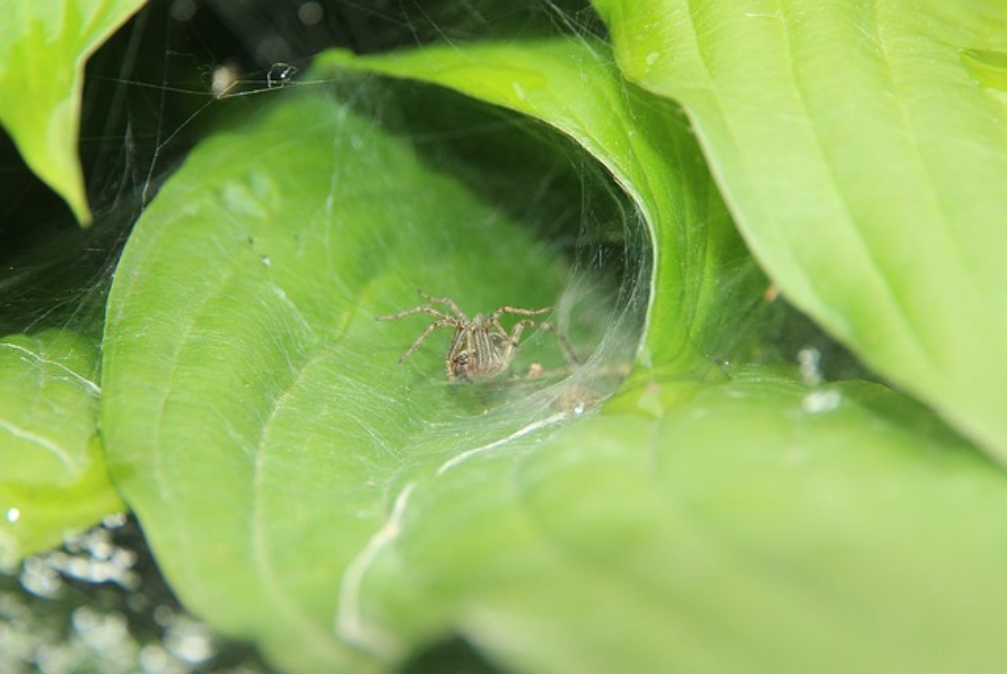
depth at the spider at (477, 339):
25.3 centimetres
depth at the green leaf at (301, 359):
20.6 centimetres
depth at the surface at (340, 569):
16.7 centimetres
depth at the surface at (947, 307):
16.4 centimetres
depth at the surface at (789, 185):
17.4 centimetres
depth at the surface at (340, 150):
24.2 centimetres
